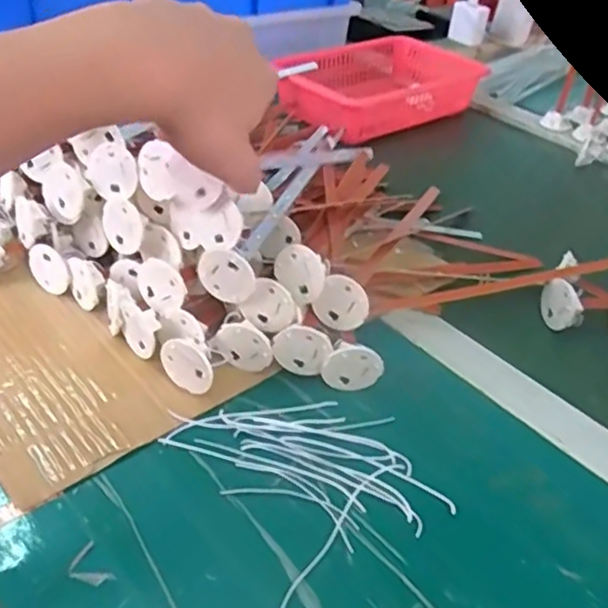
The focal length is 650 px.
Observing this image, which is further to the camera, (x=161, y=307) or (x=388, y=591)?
(x=161, y=307)

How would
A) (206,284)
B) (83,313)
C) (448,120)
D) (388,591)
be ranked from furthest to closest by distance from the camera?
1. (448,120)
2. (83,313)
3. (206,284)
4. (388,591)

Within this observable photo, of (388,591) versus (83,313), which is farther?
(83,313)

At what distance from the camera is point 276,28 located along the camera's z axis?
2.790 feet

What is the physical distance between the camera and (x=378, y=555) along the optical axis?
340mm

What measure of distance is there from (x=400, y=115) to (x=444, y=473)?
1.646 ft

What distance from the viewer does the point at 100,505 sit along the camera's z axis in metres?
0.354

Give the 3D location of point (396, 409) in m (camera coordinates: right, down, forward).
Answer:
(0.060, 0.068, 0.419)

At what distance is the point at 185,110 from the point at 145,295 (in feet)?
0.549

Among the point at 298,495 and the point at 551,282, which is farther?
the point at 551,282

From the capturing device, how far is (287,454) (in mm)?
387

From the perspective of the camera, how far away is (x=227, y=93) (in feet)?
1.034

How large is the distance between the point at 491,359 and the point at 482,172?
358 millimetres

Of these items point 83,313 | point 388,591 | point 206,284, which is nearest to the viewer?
point 388,591

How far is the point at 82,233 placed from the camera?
499mm

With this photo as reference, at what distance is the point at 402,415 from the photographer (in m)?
0.416

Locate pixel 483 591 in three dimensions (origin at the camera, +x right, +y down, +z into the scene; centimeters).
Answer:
(8.9, 14.3, 32.3)

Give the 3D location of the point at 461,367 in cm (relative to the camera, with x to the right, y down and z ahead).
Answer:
(11.0, 4.4, 45.5)

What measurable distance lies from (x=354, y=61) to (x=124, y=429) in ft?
2.130

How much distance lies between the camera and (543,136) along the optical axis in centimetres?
79.3

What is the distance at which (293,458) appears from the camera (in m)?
0.385

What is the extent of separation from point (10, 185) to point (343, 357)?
1.041ft

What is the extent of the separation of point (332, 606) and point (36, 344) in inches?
10.54
